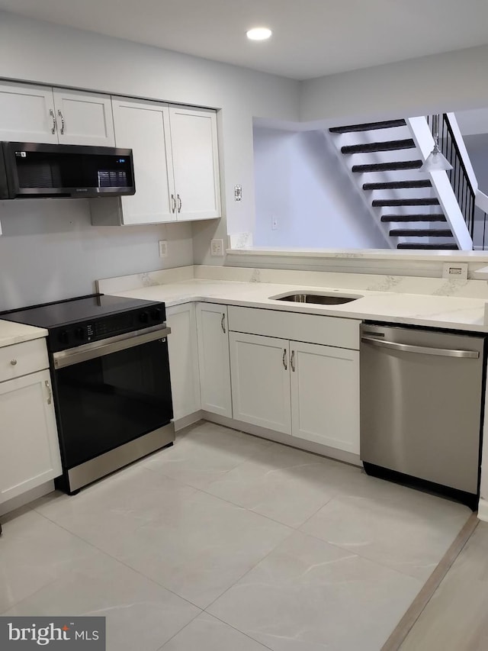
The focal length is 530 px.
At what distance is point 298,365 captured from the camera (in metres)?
2.99

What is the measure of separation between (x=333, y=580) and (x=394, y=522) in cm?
50

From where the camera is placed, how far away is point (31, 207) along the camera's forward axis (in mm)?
3025

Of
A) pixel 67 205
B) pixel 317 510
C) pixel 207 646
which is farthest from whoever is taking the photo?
pixel 67 205

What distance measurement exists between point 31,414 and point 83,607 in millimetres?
949

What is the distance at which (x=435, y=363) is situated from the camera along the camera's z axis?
2.45 m

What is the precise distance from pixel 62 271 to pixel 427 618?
2.60 m

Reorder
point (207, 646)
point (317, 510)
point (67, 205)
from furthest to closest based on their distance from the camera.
point (67, 205) > point (317, 510) > point (207, 646)

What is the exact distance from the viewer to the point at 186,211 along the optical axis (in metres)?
3.63

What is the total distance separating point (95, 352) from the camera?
2762 millimetres

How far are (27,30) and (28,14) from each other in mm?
78

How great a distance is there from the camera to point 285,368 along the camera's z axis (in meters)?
3.06

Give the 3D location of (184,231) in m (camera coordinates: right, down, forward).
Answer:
(-0.46, -0.72, 4.07)

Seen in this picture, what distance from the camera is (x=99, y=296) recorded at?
3.42 metres

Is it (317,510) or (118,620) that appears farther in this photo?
(317,510)

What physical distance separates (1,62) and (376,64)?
2508 mm

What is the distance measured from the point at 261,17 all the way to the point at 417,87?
4.72ft

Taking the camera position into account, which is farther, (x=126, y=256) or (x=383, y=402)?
(x=126, y=256)

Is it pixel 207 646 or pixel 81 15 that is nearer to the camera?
pixel 207 646

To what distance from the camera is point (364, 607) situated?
6.34ft

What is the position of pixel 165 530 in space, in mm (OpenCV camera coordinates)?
(-361, 939, 2443)

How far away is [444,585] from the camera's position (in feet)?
6.62

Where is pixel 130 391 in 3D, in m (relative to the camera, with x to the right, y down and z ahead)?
(-0.64, 0.37, 3.00)
